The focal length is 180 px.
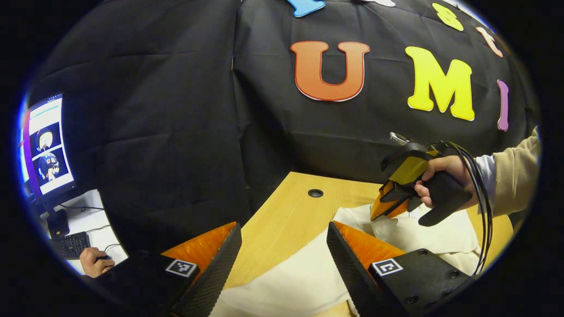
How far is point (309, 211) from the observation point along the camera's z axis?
0.454m

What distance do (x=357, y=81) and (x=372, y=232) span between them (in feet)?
1.825

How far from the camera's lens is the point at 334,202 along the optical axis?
1.626ft

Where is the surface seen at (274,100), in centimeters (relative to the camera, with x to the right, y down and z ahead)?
(-3.1, -26.5, 66.5)

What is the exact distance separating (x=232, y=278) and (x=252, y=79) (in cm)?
75.4

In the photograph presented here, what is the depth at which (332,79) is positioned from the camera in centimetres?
57.0

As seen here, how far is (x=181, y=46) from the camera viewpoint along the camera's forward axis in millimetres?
444

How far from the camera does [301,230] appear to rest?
379mm

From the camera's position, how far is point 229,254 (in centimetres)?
10.6

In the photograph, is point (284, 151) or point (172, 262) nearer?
point (172, 262)

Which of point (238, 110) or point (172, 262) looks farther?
point (238, 110)

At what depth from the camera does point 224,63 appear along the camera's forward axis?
61.6cm

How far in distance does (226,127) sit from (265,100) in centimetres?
21.2

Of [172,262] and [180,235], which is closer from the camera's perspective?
[172,262]

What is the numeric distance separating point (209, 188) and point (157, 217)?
290mm

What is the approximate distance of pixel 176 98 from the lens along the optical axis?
1.687ft

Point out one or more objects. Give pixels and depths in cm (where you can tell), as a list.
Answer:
- cream garment (288, 282): 22.9 cm
- keyboard (72, 244)
- wooden table (288, 211): 45.2 cm
- beige sleeve (517, 173)
- monitor (48, 143)

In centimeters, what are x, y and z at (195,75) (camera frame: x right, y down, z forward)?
(-33.6, -35.7, 53.6)
